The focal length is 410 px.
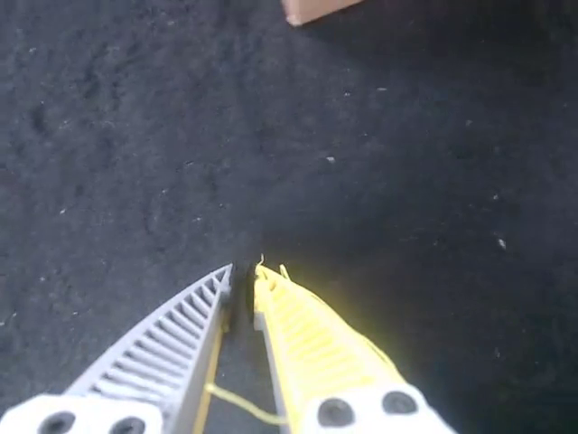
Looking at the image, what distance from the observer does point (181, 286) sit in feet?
0.475

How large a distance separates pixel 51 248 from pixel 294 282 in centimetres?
9.1

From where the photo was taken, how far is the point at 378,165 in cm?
13.9

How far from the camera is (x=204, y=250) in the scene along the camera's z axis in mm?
145

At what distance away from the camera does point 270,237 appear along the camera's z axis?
0.142 meters

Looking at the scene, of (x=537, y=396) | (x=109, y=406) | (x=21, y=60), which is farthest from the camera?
(x=21, y=60)

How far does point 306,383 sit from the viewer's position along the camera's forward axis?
8.4cm

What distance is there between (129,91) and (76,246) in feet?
0.197

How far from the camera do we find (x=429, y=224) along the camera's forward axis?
135 millimetres

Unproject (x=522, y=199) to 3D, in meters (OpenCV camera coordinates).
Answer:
(0.078, -0.004, 0.132)

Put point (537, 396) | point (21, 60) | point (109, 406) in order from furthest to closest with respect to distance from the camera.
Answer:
1. point (21, 60)
2. point (537, 396)
3. point (109, 406)

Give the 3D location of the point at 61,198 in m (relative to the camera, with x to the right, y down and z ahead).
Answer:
(-0.081, -0.005, 0.154)

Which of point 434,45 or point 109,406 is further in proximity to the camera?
point 434,45

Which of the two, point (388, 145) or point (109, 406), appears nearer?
point (109, 406)

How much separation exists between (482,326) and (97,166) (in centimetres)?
14.4

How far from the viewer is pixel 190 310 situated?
107mm

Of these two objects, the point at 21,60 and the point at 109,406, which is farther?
the point at 21,60

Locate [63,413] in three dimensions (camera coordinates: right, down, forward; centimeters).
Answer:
(-3.7, 3.4, 7.1)

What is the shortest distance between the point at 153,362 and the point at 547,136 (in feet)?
0.438

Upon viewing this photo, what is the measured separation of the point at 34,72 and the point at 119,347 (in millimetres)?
123

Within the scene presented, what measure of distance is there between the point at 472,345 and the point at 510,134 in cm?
6.9

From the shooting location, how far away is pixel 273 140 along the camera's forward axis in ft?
0.473

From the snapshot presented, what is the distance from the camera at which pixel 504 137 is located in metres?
0.134
